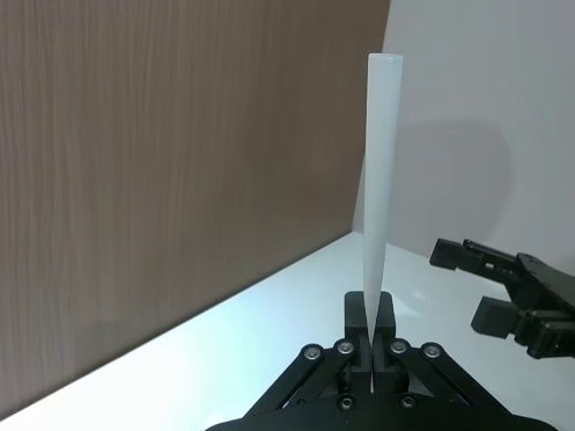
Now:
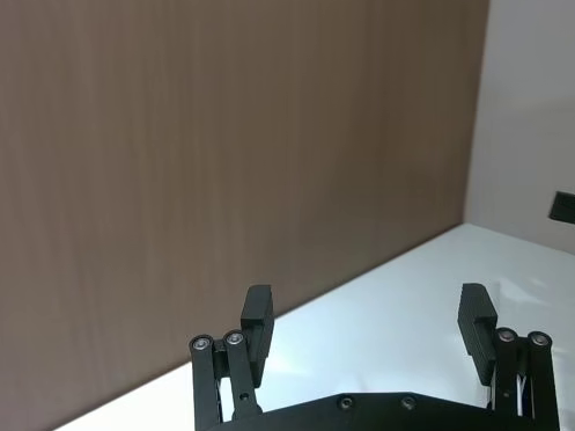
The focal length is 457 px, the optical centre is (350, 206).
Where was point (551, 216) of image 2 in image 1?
[433, 261]
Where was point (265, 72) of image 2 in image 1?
[151, 78]
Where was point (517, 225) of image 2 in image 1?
[404, 235]
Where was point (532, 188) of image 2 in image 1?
[419, 202]
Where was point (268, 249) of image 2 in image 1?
[147, 265]
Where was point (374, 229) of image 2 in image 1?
[264, 240]
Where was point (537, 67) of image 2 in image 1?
[430, 89]
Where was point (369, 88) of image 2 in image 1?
[266, 99]
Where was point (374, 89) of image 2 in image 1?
[270, 100]
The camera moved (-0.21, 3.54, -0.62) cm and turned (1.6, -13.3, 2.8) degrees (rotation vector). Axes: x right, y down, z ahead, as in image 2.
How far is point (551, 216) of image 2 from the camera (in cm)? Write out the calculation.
In image 1: (433, 261)
Lens distortion: small
Without the rotation = (433, 261) rotated by (-1.6, 13.3, -2.8) degrees = (553, 271)
Shift in y = 271 - 216 = 55 px
Pixels from centre = 271 - 206 = 65 px
Depth = (focal length · move down - pixels from centre · move ahead) / shift = (457 · 3.54 - 65 · (-0.62)) / 55 = (1617.78 - (-40.3)) / 55 = 1658.08 / 55 = 30.1 cm
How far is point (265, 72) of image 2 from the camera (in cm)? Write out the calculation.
In image 1: (151, 78)
Lens distortion: small
Without the rotation = (151, 78) rotated by (-1.6, 13.3, -2.8) degrees = (263, 107)
Shift in y = 107 - 72 = 35 px
Pixels from centre = 107 - 206 = -99 px
Depth = (focal length · move down - pixels from centre · move ahead) / shift = (457 · 3.54 - (-99) · (-0.62)) / 35 = (1617.78 - 61.38) / 35 = 1556.4 / 35 = 44.5 cm
